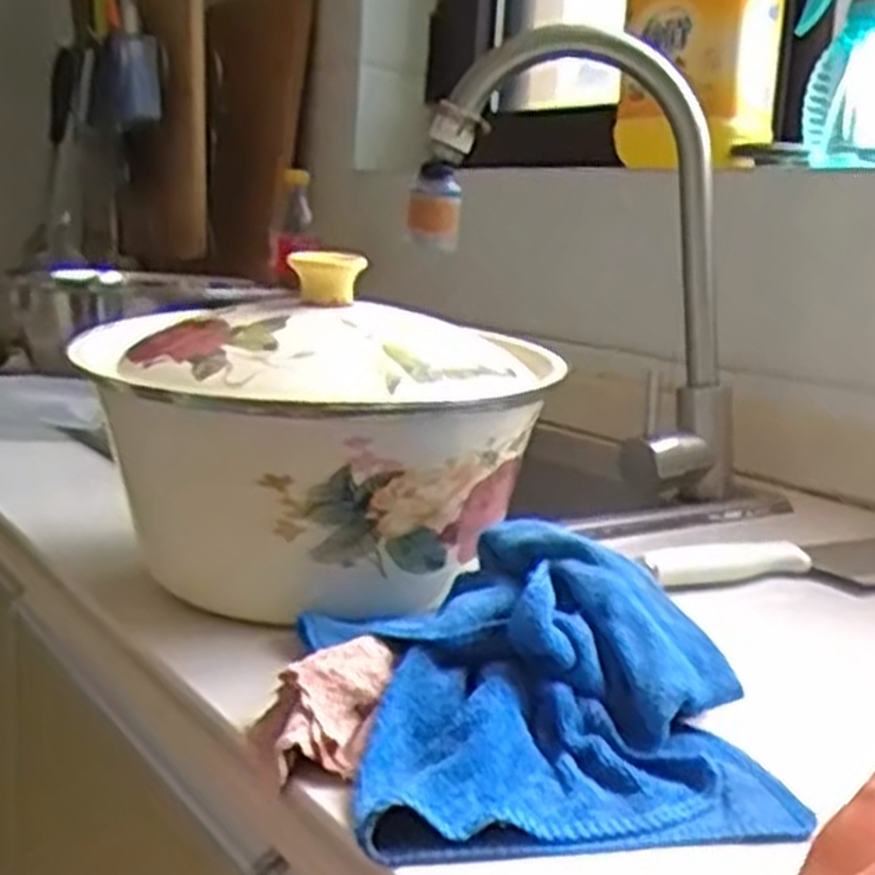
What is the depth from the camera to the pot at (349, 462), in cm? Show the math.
Opposite edges: (69, 362), (565, 362)
Real span across the line of sight ≈ 23.4 cm
Span in the image = 565 − 69 = 496 px
Focal length ≈ 1100 px
Depth = focal length × real span ÷ span in the image = 1100 × 23.4 ÷ 496 = 51.9 cm
